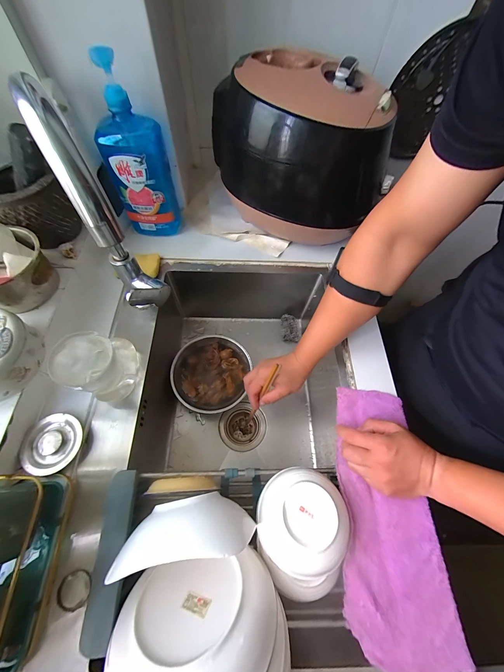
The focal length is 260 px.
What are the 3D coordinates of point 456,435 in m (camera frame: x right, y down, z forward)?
(0.338, 0.164, 0.423)

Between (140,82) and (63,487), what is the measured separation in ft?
2.387

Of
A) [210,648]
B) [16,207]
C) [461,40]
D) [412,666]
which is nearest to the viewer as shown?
[210,648]

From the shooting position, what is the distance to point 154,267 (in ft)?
1.836

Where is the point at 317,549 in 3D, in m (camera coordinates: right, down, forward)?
(0.080, 0.260, 0.313)

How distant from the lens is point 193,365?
627mm

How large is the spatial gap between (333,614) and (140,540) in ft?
0.987

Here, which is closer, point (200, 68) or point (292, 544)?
point (292, 544)

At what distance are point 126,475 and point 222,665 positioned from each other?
0.237m

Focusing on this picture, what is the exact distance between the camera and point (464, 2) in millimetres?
479

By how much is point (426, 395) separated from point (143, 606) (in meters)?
0.528

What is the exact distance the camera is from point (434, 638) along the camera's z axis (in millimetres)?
313

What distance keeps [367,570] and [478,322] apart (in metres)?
0.345

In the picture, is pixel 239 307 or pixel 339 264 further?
pixel 239 307

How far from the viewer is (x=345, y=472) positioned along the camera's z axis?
15.46 inches

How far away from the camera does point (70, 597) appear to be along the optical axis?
0.320m

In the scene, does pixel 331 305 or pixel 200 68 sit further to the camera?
pixel 200 68

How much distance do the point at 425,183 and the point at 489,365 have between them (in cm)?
20.9

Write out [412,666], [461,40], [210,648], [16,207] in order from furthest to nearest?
[461,40] > [16,207] > [412,666] > [210,648]

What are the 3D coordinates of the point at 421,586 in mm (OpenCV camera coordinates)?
(221, 326, 333)

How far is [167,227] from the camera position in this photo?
587mm

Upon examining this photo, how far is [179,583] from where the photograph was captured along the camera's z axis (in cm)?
32.5

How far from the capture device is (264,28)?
565mm
